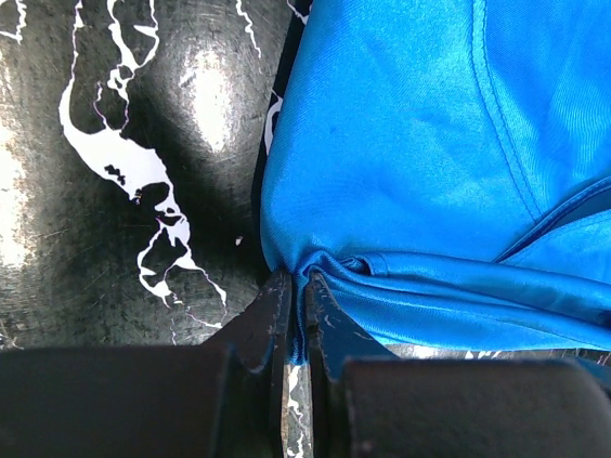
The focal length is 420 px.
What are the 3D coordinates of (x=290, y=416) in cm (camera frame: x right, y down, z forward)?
(-0.6, 8.3, 18.6)

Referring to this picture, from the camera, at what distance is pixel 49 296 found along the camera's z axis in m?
0.122

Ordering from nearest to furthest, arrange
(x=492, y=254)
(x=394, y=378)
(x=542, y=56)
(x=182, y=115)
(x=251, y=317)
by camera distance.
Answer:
(x=394, y=378) → (x=251, y=317) → (x=182, y=115) → (x=542, y=56) → (x=492, y=254)

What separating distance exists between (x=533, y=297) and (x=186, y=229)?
0.541 ft

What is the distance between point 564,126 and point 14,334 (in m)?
0.218

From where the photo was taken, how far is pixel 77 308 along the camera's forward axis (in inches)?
5.01

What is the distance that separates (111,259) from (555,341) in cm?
21.6

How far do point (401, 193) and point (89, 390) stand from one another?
5.41 inches

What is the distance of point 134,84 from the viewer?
4.32 inches

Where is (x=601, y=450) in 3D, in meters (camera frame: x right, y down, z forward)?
(0.021, 0.016, 0.030)

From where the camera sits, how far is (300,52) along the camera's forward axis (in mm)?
123

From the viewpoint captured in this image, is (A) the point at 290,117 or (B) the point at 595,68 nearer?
(A) the point at 290,117

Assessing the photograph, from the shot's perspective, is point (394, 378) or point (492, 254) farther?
point (492, 254)

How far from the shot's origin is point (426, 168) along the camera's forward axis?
157 millimetres

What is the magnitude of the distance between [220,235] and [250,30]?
2.44 inches

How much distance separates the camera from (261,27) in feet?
0.382

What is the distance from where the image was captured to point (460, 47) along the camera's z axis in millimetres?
142

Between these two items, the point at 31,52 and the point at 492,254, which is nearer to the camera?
the point at 31,52

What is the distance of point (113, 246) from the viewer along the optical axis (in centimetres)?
12.4

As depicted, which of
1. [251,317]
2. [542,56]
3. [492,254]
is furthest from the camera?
[492,254]

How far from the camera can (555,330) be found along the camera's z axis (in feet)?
0.688

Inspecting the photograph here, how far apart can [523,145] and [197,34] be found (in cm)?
13.3

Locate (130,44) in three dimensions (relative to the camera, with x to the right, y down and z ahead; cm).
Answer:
(-4.4, -4.6, 10.6)
